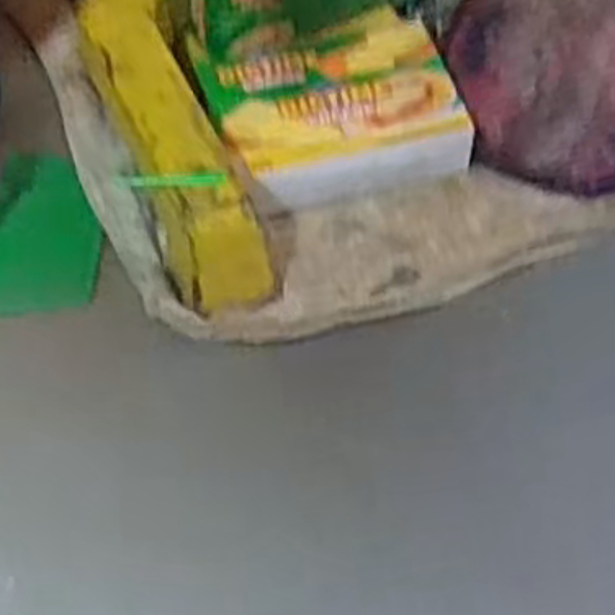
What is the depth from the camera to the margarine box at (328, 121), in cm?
73.4
